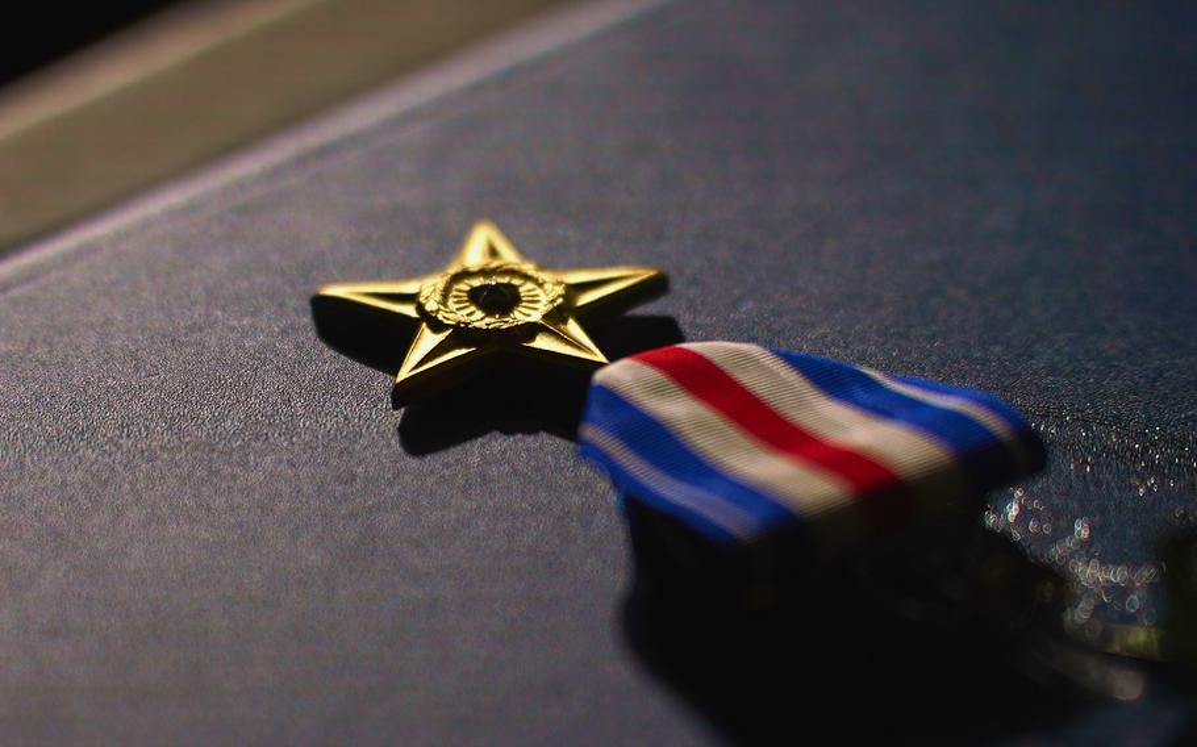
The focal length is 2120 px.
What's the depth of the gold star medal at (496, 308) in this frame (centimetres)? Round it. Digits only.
23
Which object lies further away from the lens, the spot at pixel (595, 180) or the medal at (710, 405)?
spot at pixel (595, 180)
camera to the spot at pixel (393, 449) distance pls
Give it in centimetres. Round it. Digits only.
22
